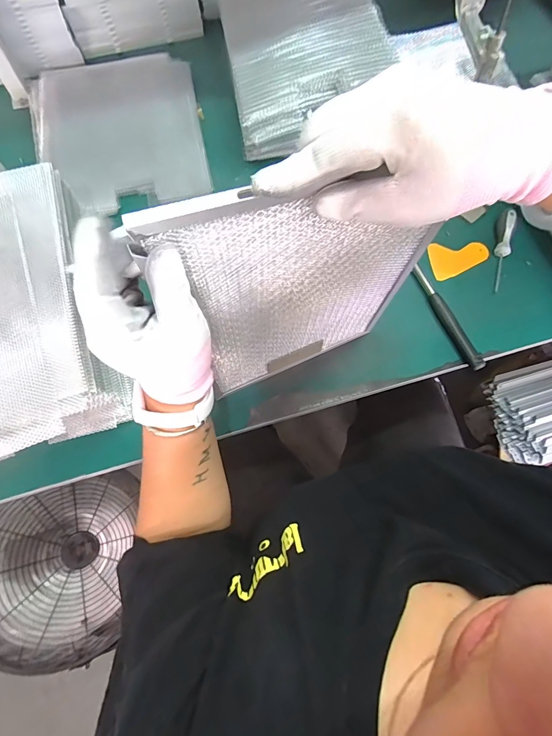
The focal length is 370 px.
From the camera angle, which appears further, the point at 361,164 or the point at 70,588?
the point at 70,588

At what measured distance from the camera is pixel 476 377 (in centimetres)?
134.8

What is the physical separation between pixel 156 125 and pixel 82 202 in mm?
204

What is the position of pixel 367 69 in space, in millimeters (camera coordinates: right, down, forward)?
(141, -462, 571)

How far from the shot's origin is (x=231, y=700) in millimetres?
193

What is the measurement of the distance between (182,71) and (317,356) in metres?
0.642

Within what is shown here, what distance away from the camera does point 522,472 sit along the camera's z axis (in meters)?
0.289

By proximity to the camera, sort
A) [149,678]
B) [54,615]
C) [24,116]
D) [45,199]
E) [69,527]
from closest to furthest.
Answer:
[149,678] < [45,199] < [24,116] < [54,615] < [69,527]

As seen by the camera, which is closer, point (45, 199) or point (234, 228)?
point (234, 228)

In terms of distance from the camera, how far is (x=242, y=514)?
0.716 meters

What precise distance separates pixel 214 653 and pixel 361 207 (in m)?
0.289

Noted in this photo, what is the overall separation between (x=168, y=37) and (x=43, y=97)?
0.928 feet

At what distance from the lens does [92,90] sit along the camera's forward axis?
70.8 cm

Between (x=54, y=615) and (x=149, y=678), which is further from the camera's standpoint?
(x=54, y=615)

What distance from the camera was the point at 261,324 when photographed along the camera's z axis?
391 mm

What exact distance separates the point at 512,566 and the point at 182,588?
23.1 cm

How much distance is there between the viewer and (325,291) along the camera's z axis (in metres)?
0.378

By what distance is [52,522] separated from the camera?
862 mm

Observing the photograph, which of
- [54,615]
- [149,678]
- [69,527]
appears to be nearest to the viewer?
[149,678]

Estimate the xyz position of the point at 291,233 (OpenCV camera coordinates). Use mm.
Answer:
(11, -97, 267)

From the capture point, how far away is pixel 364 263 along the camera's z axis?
35.4 centimetres

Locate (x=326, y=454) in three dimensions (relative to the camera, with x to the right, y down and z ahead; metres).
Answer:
(0.162, 0.282, 1.196)

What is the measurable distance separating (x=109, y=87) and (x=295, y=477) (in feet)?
2.810
